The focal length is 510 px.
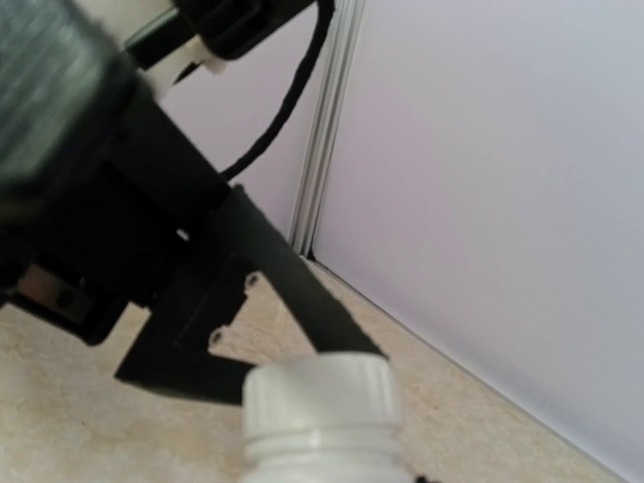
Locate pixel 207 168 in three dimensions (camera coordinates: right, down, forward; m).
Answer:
(-0.032, -0.021, 0.147)

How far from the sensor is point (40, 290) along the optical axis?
132mm

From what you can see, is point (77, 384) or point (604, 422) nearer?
point (77, 384)

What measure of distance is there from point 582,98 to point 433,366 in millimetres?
376

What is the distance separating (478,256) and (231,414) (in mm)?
378

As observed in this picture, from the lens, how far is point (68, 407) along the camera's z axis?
443mm

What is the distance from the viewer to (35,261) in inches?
4.99

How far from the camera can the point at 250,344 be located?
1.994 ft

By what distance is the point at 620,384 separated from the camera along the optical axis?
52.5 centimetres

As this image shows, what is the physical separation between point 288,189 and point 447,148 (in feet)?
0.996

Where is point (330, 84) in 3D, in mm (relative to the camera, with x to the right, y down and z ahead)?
(23, -260, 825)

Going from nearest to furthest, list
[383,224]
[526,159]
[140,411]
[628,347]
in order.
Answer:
[140,411]
[628,347]
[526,159]
[383,224]

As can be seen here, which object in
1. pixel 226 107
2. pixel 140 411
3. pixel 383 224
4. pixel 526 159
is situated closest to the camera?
pixel 140 411

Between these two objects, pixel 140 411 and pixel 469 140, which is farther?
pixel 469 140

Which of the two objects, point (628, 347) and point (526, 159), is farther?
point (526, 159)

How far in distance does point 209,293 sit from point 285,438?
7.2 centimetres

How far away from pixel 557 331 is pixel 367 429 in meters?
0.582

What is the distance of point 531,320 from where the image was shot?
0.610m

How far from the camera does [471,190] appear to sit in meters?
0.664

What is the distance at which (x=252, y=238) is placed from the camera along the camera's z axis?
0.478 ft

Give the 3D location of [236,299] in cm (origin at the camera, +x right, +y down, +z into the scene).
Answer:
(-2.4, 1.7, 15.2)

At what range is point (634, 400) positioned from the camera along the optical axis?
51.2 centimetres

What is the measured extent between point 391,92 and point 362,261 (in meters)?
0.272
